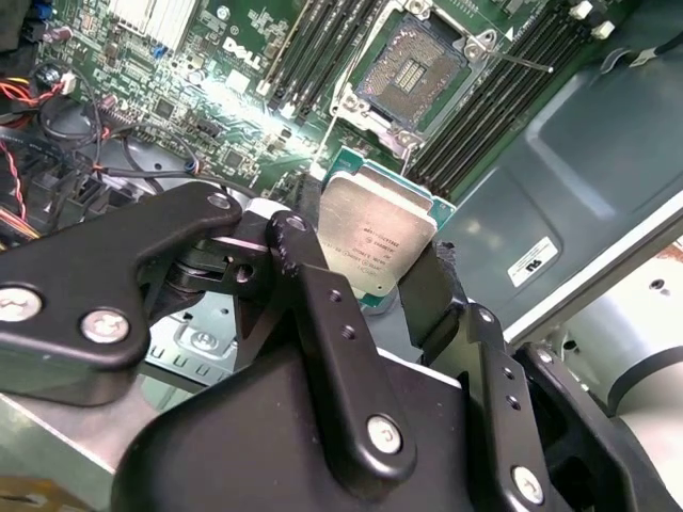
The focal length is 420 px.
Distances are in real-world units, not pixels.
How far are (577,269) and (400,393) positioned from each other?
158 millimetres

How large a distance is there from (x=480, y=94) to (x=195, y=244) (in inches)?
9.90

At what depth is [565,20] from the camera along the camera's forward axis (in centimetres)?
25.9

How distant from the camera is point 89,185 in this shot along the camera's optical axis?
0.897 feet

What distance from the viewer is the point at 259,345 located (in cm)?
10.2

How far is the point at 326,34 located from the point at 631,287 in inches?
13.15

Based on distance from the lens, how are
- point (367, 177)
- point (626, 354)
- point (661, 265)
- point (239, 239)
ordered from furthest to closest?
1. point (661, 265)
2. point (626, 354)
3. point (367, 177)
4. point (239, 239)

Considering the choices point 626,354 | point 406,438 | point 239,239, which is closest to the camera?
point 406,438

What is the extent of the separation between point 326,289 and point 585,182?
0.668ft

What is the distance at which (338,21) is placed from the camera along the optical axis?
26.4 centimetres

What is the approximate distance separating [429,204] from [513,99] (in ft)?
0.625

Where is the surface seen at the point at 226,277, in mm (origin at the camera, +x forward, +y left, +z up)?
(111, 30, -6)

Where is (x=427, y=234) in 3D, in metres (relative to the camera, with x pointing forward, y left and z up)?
(0.148, -0.031, 0.007)

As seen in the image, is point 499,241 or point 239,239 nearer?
point 239,239

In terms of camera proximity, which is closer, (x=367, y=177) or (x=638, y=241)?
(x=367, y=177)

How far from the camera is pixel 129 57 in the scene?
0.914 feet

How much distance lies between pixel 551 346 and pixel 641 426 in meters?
0.132

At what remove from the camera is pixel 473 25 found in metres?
0.265

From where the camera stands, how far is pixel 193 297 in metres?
0.111

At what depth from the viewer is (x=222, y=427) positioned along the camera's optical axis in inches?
2.35

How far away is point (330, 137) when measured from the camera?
30.9 cm

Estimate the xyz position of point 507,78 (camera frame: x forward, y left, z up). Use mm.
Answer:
(280, -112, 117)

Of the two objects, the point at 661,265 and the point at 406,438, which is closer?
the point at 406,438
